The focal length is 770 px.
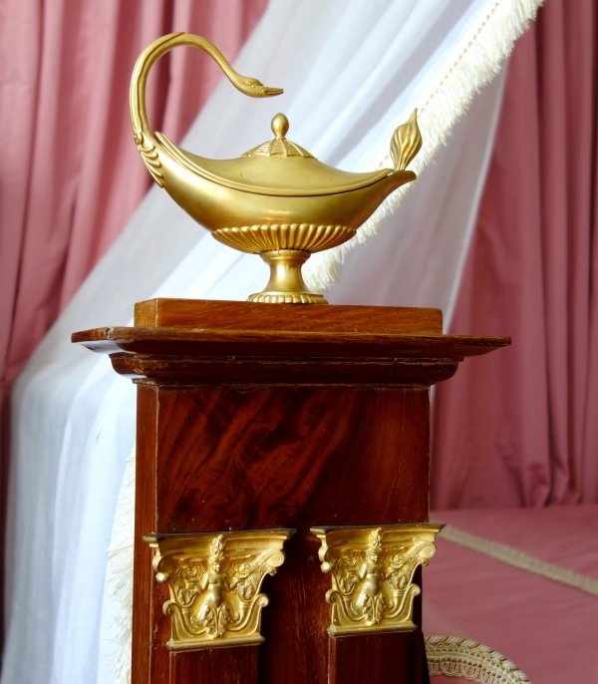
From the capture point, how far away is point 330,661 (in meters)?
0.57

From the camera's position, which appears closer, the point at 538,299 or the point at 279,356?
the point at 279,356

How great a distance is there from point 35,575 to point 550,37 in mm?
1815

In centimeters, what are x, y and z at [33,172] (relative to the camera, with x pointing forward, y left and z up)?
(170, 58, 37)

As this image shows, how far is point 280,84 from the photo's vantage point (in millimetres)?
1210

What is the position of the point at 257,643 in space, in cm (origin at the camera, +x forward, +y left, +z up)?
(54, 3, -21)

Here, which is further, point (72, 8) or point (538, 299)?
point (538, 299)

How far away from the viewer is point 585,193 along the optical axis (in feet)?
6.96

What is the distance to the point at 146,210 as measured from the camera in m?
1.50

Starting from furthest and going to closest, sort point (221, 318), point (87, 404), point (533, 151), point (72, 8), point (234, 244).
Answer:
point (533, 151), point (72, 8), point (87, 404), point (234, 244), point (221, 318)

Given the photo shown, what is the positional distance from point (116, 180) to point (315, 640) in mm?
1417

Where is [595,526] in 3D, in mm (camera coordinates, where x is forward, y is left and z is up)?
(1655, -637, -397)

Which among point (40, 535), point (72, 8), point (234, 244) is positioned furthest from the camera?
point (72, 8)

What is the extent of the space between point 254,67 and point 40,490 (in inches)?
32.2

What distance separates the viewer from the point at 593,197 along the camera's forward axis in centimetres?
217

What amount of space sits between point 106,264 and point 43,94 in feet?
1.48

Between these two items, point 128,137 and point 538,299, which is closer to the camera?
point 128,137

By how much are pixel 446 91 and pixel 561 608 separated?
775mm

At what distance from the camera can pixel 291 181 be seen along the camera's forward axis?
23.0 inches

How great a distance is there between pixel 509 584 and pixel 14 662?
878 millimetres

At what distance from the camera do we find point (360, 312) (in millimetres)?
553

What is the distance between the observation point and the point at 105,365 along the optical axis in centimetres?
120

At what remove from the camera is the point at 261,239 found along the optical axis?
61 cm
